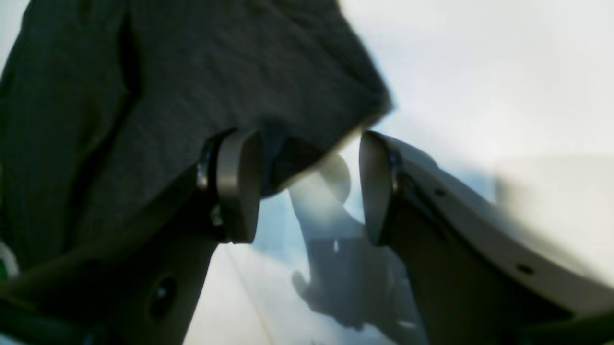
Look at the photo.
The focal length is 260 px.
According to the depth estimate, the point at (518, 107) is 9.4cm from the camera.
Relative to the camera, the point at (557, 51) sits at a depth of 8.8cm.
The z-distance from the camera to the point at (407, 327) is 11.9cm.
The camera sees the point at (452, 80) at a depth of 10.3cm.
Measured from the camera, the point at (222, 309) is 17.4cm away.
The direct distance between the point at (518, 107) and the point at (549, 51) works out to 2.0cm.
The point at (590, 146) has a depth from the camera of 8.5cm.
